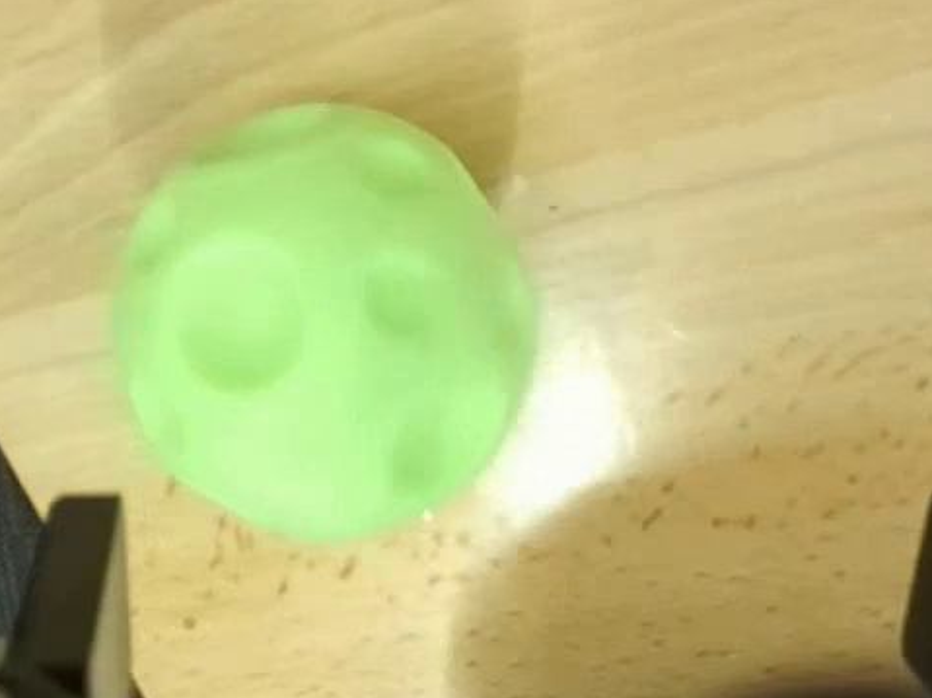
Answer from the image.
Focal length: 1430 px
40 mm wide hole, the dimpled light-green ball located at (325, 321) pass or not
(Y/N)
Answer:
N
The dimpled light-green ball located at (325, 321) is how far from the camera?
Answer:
0.192 m
